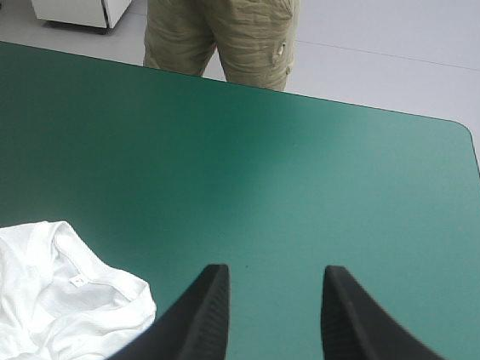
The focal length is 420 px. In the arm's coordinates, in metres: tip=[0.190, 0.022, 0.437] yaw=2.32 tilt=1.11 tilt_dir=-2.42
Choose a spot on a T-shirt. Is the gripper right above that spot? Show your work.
T-shirt: pixel (60, 298)
Going straight down, the gripper lands: below the image
Gap right in the image: about -0.221 m
Gap up in the image: about 0.171 m
Image right, in the arm's axes = (cos(yaw), sin(yaw)) = (cos(2.32), sin(2.32)) = (-0.681, 0.732)
Image up, in the arm's axes = (-sin(yaw), cos(yaw)) = (-0.732, -0.681)
Move = gap right * image right + gap up * image up = -0.221 * (-0.681, 0.732) + 0.171 * (-0.732, -0.681) = (0.025, -0.278) m
Goal = tip + move = (0.190, 0.022) + (0.025, -0.278) = (0.215, -0.256) m
Length of the move = sqrt(0.025^2 + (-0.278)^2) = 0.279 m
Lined up (within 0.02 m)? 0.279 >= 0.02, so no
